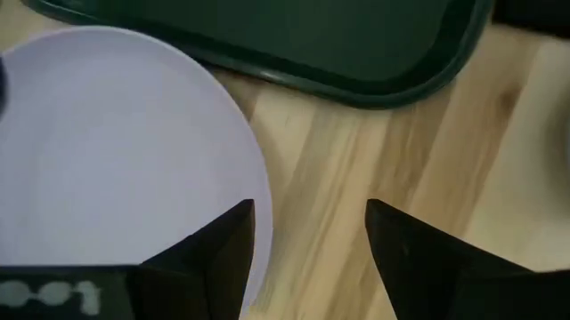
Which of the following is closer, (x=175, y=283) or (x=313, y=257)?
(x=175, y=283)

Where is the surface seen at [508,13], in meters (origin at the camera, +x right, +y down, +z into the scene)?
(0.139, -0.094, 0.179)

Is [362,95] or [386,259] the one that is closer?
[386,259]

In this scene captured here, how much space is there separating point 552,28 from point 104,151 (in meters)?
0.307

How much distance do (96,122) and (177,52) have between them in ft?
0.289

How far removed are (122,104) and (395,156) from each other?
0.193 m

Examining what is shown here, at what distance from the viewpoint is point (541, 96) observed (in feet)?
0.603

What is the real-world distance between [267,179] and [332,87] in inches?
2.86

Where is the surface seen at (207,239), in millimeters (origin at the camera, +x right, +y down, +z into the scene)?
(-20, 19, 72)

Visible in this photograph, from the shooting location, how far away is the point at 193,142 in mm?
202

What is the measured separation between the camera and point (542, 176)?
18.7 cm

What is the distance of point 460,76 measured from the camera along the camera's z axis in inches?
7.35

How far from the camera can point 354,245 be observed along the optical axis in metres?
0.199

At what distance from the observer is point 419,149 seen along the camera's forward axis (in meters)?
0.192

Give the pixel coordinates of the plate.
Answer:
(117, 169)

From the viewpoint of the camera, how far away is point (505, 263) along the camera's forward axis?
0.062 m

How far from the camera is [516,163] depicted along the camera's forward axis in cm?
18.8

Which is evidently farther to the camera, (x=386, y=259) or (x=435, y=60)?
(x=435, y=60)
